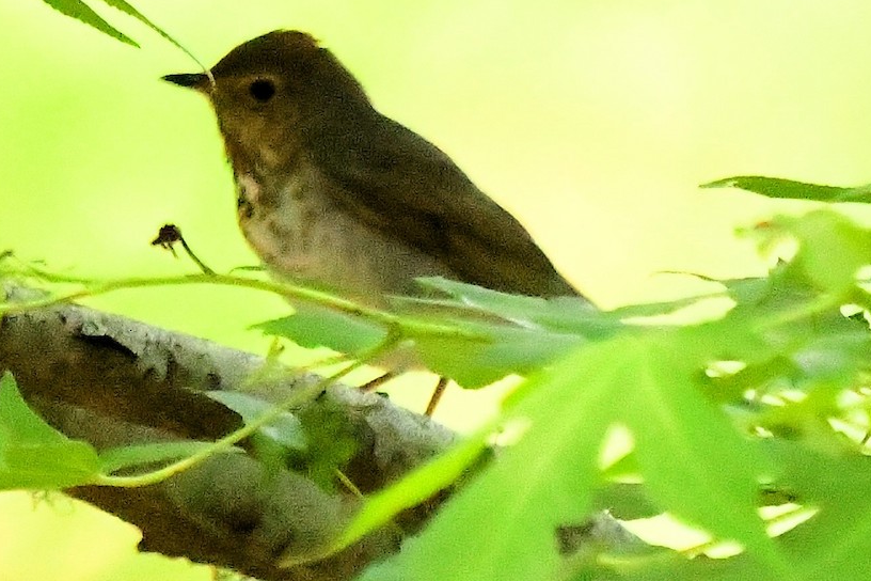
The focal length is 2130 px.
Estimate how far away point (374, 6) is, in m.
0.732
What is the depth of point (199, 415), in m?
0.358
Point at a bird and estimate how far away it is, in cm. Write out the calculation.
Position in the image: (354, 187)
Endpoints: (165, 75), (577, 294)
Span in the image = √((577 - 165)² + (294 - 75)²) = 467 px
True span ≈ 12.5 cm
Distance from the camera = focal length · true span / span in the image = 2130 · 12.5 / 467 = 57.0 cm
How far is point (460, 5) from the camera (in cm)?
72.1
